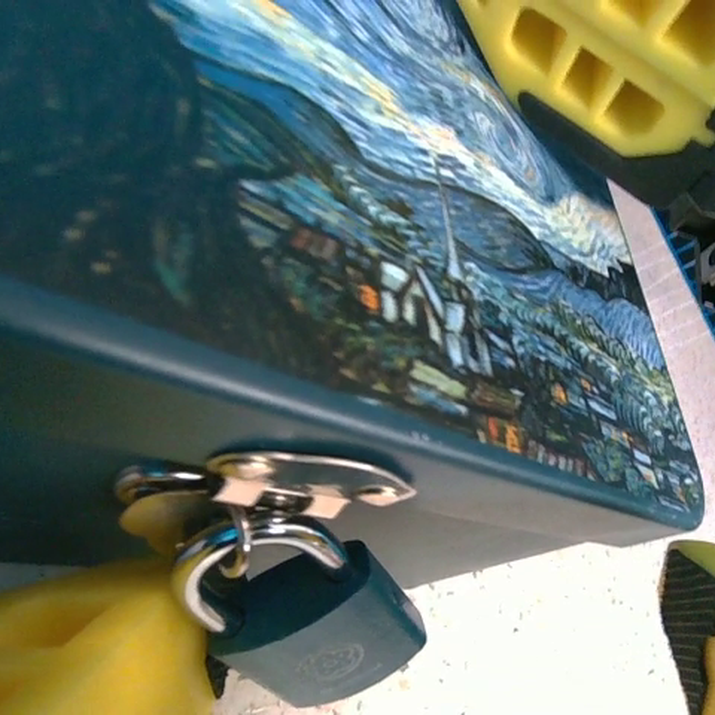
What's the planar correction from the current tool axis to the tin box at column 410, row 283?
1) left by 0.5 cm, then up by 5.0 cm 2) left by 0.5 cm, then down by 5.0 cm
=> 1) left by 0.5 cm, then up by 5.0 cm
What's the z-distance of the tin box at column 410, row 283 from the camera?
1) 4.5 cm 2) 3.1 cm 3) 2.1 cm 4) 6.6 cm
=> 4) 6.6 cm
Determine how far the end effector tips are from the padlock at column 315, row 635.
1) 1.2 cm 2) 2.6 cm
=> 2) 2.6 cm
